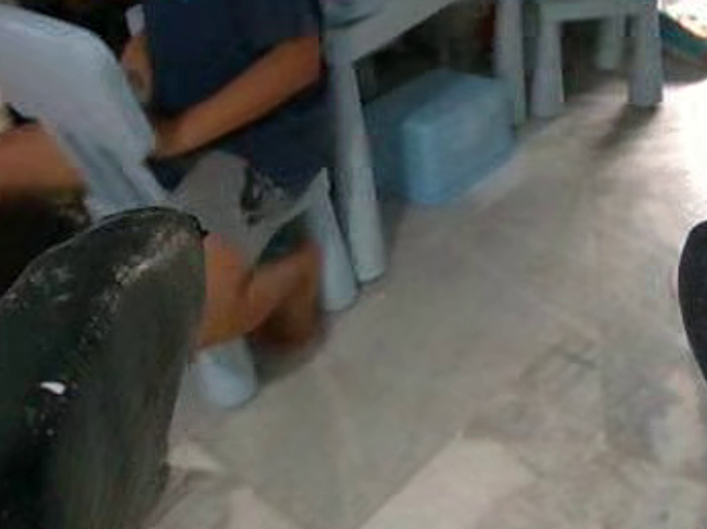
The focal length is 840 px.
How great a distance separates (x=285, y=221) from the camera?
1.205m

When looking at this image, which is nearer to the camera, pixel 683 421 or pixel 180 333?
pixel 180 333

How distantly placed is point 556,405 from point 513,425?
72mm

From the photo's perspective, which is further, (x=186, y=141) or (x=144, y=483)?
(x=186, y=141)

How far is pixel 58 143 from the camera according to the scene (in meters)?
1.117

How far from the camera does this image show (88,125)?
99.2 cm

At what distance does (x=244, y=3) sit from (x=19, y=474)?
3.241 feet

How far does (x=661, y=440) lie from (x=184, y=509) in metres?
0.654

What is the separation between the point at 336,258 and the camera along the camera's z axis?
1307 mm

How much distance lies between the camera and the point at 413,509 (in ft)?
3.637

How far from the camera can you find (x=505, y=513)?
1082 millimetres

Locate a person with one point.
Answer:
[209, 19]

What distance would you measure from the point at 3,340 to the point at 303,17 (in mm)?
974

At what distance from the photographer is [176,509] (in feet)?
3.826

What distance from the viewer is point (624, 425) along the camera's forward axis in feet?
3.816

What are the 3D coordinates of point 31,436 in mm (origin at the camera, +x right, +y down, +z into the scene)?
(-24, 12, 63)

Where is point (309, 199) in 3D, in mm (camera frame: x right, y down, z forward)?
(-61, -93, 1166)
